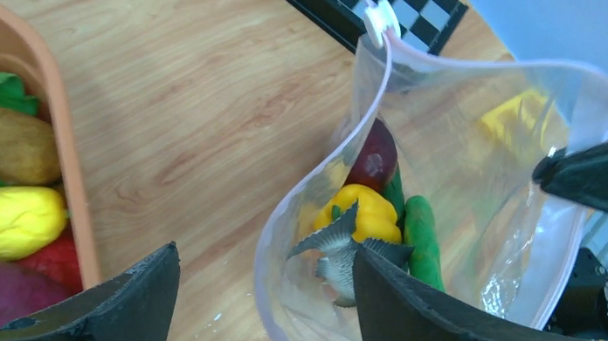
How much more must the gripper move forward for its fingers to be level with the yellow pepper seen at (377, 214)? Tell me briefly. 12.9cm or so.
How much further along its pointing direction must the tool tip go to reach the level of the glossy red fruit seen at (375, 167)? Tell me briefly. About 17.9cm along the axis.
What left-right shift would put the TCP in line with the yellow pepper seen at (377, 214)? Tell me briefly. For the yellow pepper seen at (377, 214): 9.8cm right.
In this picture, the glossy red fruit seen at (375, 167) is left of the gripper or right? Tell me briefly. That's right.
